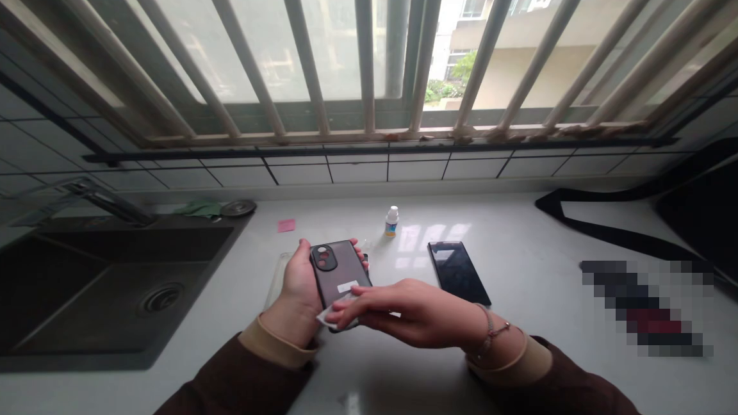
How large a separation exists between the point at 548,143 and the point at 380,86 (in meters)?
0.436

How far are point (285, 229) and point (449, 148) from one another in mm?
473

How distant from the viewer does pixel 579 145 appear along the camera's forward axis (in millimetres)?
486

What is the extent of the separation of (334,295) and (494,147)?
1.736ft

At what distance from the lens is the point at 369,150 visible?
48.7 centimetres

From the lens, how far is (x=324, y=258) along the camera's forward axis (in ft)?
1.050

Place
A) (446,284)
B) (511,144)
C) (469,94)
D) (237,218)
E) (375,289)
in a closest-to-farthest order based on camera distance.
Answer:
(375,289) < (446,284) < (469,94) < (511,144) < (237,218)

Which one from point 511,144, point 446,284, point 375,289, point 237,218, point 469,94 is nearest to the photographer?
point 375,289

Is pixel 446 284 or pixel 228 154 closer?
pixel 446 284

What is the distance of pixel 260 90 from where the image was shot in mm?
394

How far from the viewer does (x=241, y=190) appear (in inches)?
22.91

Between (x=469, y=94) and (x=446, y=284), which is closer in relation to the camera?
(x=446, y=284)

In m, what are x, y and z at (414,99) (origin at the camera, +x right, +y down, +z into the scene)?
(0.091, -0.283, 0.415)

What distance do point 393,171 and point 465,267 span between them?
1.114 feet

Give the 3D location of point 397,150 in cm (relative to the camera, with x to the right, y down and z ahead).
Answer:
(6.7, -17.9, 48.9)

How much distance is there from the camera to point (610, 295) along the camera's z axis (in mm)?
344

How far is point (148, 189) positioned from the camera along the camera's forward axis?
1.890ft

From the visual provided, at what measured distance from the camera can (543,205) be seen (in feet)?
1.728

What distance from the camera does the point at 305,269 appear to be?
0.286 m

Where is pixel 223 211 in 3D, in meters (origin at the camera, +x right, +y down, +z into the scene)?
(-0.386, 0.015, 0.550)

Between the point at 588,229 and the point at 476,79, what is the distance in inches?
18.78

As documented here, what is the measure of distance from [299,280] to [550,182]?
71.0 cm

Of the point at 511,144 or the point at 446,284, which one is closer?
the point at 446,284
